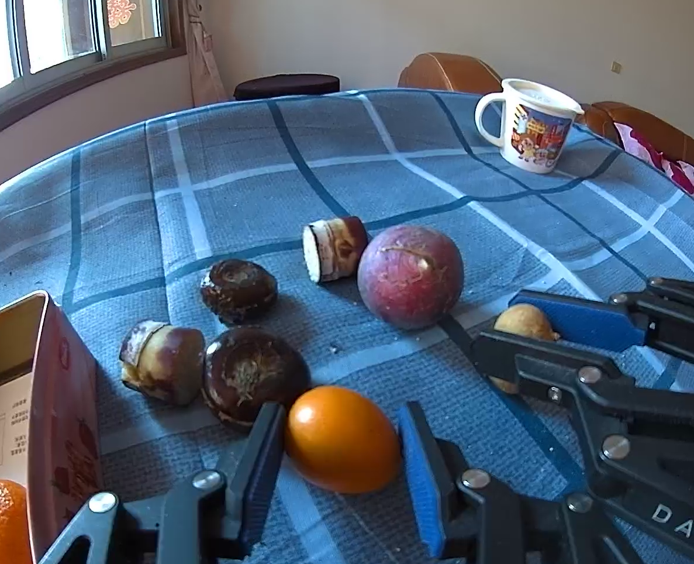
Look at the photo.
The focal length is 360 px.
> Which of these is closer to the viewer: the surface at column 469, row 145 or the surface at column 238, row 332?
surface at column 238, row 332
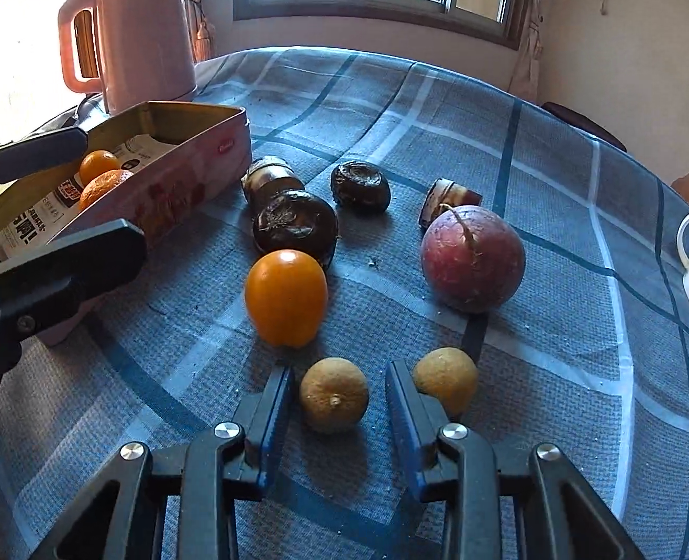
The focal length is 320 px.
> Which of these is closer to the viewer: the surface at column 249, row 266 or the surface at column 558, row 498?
surface at column 558, row 498
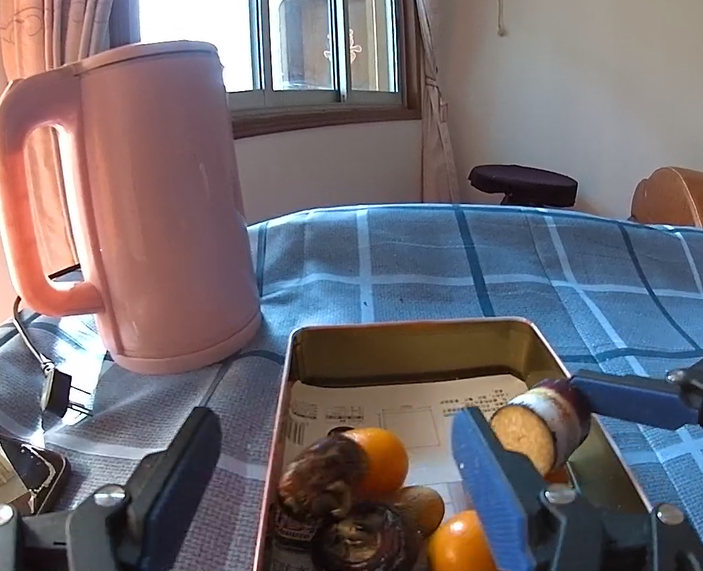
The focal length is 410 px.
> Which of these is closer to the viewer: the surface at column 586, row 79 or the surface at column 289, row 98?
surface at column 289, row 98
